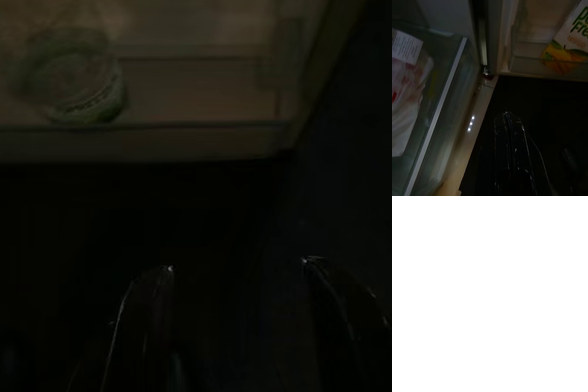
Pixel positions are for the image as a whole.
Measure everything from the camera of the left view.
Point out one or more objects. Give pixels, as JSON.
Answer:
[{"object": "bottle", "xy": [63, 67]}]

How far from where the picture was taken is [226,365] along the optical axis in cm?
63.4

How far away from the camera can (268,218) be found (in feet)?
2.205

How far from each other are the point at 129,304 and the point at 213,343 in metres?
0.586

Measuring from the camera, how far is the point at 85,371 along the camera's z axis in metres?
0.071

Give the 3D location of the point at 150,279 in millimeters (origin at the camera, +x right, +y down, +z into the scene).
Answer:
(-9, 16, 93)

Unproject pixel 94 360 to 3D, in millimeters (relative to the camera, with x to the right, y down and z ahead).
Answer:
(-15, 25, 72)

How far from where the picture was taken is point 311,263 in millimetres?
95

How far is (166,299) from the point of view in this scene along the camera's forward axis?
0.091 metres

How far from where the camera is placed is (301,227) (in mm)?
675

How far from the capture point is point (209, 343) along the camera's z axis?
64.1 centimetres

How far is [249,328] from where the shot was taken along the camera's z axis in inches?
25.32
